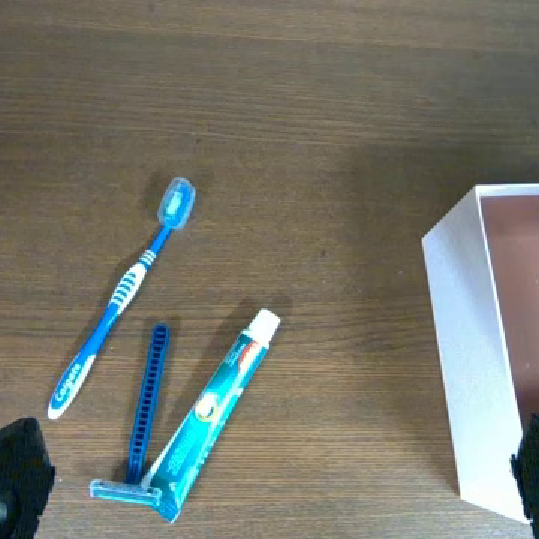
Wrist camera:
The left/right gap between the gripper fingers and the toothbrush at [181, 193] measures 0.08 meters to the left.
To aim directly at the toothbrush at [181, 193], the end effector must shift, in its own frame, down.
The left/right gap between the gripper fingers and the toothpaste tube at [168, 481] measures 0.07 meters to the left.
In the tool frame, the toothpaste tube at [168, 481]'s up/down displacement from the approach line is 0.18 meters down.
